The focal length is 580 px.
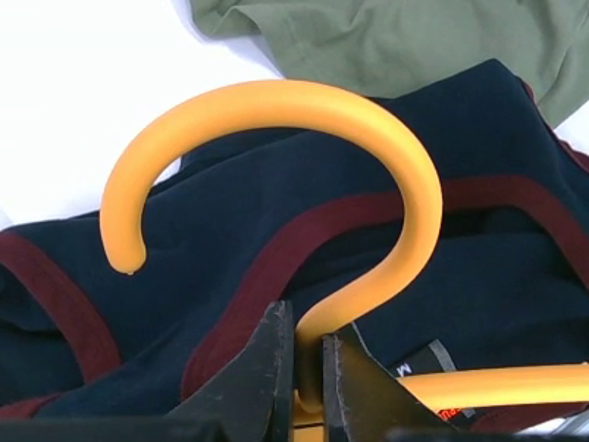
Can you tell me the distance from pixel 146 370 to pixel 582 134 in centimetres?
31.8

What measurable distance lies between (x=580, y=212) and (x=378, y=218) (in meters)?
0.096

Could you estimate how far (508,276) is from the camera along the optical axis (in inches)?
9.82

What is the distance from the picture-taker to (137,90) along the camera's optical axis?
1.146ft

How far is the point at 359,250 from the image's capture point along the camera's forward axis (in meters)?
0.259

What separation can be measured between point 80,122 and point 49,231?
0.341ft

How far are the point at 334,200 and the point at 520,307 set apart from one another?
0.095 meters

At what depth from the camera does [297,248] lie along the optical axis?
0.246 metres

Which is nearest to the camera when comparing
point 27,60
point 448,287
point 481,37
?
point 448,287

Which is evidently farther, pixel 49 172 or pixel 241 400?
pixel 49 172

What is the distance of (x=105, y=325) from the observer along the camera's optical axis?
0.798 ft

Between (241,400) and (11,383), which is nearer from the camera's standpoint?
(241,400)

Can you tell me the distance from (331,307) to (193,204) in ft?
0.543

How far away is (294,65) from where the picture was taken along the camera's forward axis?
0.363m

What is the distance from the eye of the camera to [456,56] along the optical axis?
367 mm

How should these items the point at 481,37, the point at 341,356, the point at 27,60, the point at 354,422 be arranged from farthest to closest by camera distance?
the point at 481,37
the point at 27,60
the point at 341,356
the point at 354,422

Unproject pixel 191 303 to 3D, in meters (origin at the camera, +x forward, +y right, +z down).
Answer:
(0.249, -0.045, 0.036)

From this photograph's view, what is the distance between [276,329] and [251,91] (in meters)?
0.053

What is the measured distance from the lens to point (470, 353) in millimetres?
246

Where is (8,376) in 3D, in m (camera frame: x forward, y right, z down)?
(0.264, -0.133, 0.072)

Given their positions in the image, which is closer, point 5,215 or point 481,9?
point 5,215

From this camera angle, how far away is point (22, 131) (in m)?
0.333

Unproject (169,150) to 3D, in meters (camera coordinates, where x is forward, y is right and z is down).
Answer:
(0.095, -0.020, -0.011)
